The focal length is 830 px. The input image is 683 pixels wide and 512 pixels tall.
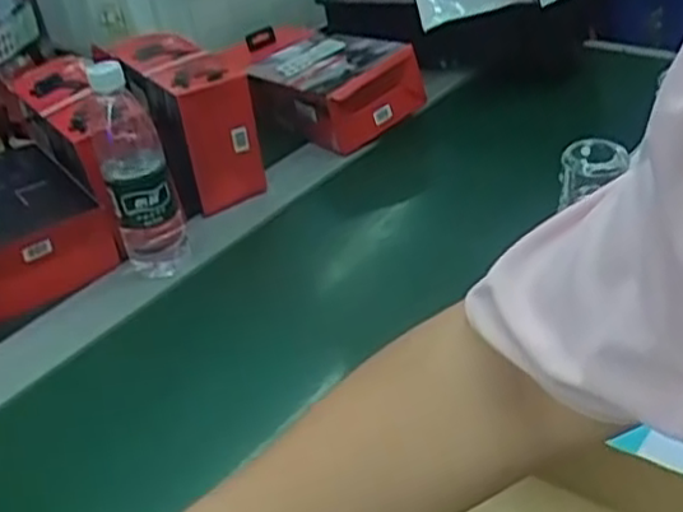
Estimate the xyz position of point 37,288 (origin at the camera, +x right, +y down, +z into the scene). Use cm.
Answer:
(-32.7, 3.5, 91.5)

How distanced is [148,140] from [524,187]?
2.356 ft

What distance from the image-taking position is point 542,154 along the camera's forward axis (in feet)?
4.40

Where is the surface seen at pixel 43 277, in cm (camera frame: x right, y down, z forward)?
(-31.5, 2.2, 89.9)

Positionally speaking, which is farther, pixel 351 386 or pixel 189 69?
pixel 189 69

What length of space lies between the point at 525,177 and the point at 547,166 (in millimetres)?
50

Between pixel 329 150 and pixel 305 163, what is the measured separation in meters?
0.06

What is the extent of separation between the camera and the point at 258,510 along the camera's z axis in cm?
42.1

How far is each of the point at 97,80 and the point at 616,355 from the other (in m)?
0.61

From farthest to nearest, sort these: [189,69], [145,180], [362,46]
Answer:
[362,46]
[189,69]
[145,180]

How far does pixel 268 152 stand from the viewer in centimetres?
105.7

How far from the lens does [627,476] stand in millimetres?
550

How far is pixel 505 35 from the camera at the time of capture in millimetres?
1186

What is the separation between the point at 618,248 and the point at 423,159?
33.52 inches

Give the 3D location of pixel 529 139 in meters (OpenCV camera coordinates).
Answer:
(0.295, -0.183, 1.288)

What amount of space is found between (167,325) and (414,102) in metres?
0.48

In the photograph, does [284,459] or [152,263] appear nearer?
[284,459]

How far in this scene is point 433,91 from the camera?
1197mm

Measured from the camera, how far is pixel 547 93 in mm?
1256

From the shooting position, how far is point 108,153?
81.3 cm

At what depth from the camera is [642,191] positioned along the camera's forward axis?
330 mm

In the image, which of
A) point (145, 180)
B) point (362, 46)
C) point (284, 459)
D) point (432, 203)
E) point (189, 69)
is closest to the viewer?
point (284, 459)

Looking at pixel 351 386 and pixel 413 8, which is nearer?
pixel 351 386
